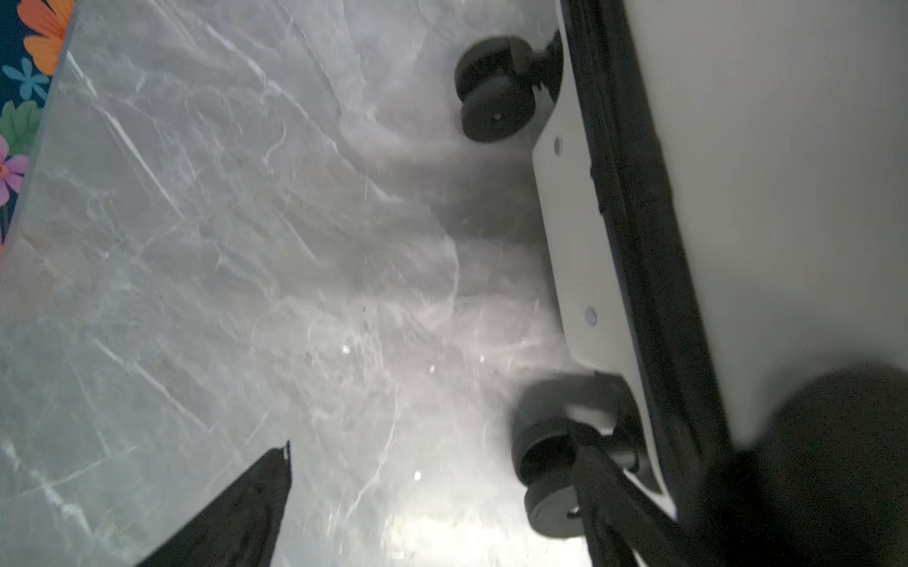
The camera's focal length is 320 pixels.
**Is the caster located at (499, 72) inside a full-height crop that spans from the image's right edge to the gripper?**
Yes.

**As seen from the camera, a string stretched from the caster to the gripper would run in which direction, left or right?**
Left.

